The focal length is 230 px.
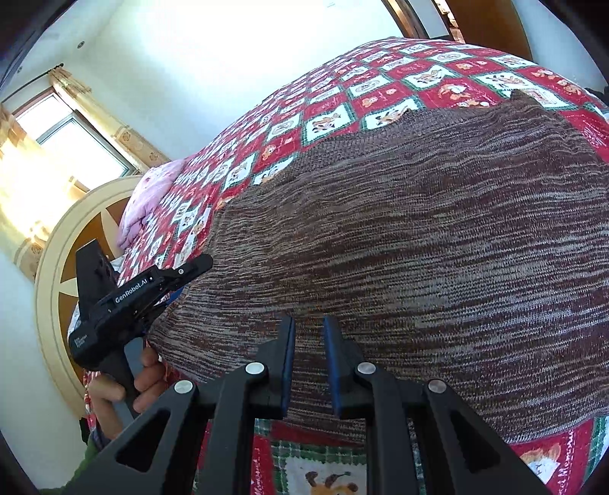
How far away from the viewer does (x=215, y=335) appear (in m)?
0.19

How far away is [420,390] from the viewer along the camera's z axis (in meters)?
0.06

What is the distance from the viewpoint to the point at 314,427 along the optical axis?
105mm

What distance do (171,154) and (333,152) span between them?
2.61m

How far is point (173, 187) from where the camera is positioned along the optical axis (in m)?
1.07

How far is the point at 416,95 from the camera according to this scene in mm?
227

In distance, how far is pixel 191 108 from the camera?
1724mm

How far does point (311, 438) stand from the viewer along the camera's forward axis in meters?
0.10

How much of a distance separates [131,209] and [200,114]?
134.1cm

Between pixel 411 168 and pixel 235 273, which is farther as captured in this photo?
pixel 235 273

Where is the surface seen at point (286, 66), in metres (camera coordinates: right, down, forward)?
(-0.175, -1.708, 1.512)

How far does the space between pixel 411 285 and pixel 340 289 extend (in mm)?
43

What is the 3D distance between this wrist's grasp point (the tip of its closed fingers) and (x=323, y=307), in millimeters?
17

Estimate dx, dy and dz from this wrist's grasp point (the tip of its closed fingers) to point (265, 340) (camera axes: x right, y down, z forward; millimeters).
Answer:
(-30, 18, 27)

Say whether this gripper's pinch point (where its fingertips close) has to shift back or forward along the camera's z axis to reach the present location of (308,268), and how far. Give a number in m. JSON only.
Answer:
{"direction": "forward", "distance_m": 0.030}

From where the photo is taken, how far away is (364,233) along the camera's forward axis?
144 millimetres

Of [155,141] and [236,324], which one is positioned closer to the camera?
[236,324]

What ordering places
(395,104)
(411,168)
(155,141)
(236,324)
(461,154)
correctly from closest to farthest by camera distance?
(461,154)
(411,168)
(236,324)
(395,104)
(155,141)

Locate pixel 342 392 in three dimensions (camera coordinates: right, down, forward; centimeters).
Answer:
(1.1, 4.2, 6.6)

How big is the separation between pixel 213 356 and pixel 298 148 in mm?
301

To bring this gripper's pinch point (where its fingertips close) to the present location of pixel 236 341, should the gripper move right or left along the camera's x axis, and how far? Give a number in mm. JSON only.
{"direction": "left", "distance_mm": 57}

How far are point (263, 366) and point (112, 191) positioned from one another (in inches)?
74.24

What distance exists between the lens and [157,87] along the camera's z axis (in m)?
1.46

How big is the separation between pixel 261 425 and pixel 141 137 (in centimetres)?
234.2

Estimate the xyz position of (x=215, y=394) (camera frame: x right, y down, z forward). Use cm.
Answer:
(-3.1, 4.6, 6.7)

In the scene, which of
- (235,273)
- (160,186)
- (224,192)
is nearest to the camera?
(235,273)

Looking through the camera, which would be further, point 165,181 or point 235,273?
point 165,181
